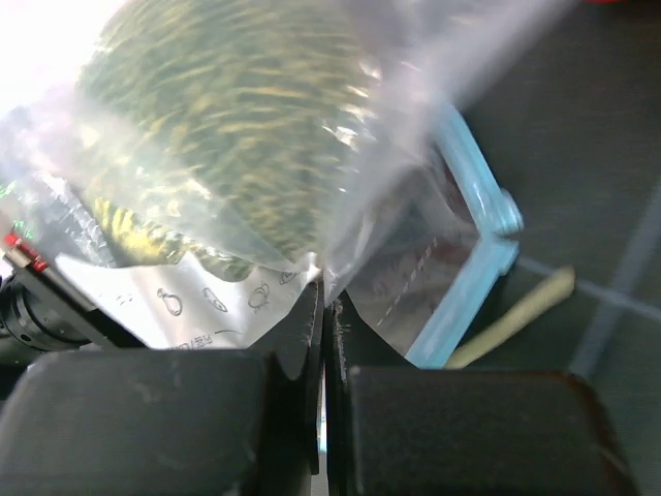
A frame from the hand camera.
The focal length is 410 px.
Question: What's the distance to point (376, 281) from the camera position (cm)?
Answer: 18.6 cm or so.

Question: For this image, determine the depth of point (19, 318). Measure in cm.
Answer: It's 22.0 cm away.

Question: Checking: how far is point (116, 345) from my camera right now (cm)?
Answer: The camera is 20.4 cm from point (116, 345).

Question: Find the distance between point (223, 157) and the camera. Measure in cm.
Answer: That's 15.7 cm.

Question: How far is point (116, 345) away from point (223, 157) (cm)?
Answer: Around 11.8 cm, point to point.

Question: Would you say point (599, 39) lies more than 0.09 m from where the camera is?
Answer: Yes.

